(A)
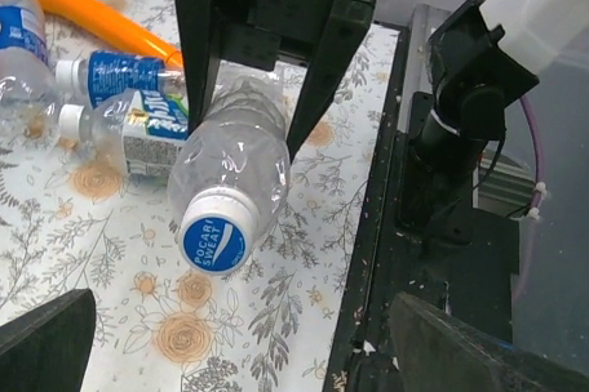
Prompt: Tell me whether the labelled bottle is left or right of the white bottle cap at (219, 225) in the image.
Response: Left

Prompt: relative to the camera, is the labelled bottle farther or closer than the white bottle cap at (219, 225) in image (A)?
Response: Farther

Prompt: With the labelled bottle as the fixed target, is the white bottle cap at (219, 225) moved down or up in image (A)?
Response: Up

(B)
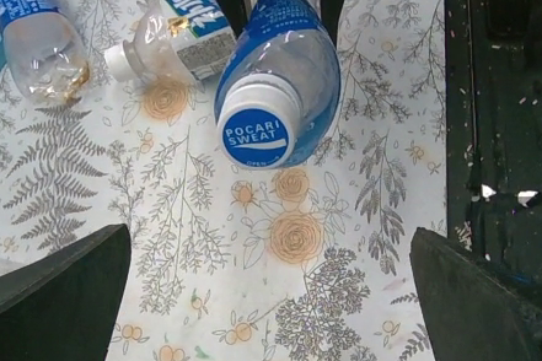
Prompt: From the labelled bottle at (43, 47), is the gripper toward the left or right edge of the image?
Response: Right

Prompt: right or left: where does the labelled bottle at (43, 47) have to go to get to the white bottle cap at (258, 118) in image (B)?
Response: Right

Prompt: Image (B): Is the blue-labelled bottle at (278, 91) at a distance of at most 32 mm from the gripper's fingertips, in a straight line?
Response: No

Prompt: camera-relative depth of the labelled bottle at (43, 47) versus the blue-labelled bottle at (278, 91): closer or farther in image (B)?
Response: Farther

